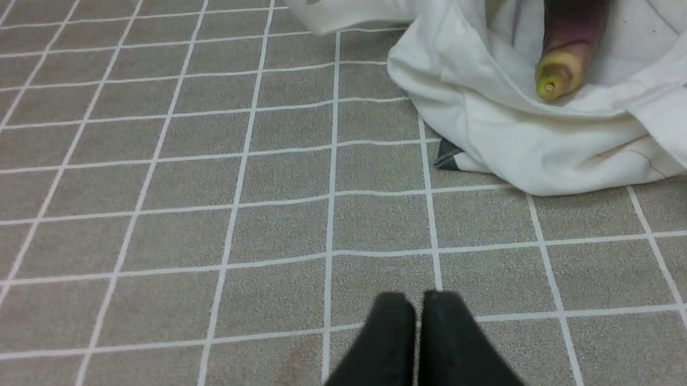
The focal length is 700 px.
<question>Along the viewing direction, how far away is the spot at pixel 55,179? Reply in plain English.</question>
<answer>Maybe 0.371 meters.</answer>
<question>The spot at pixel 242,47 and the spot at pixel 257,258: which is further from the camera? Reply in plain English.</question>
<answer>I'd go with the spot at pixel 242,47.</answer>
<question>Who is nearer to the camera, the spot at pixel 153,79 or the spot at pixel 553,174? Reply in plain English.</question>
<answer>Should be the spot at pixel 553,174.</answer>
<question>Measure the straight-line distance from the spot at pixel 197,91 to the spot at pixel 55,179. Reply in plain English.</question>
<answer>It's about 0.092 meters.</answer>
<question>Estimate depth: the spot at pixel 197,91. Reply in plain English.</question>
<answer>0.417 meters from the camera.</answer>
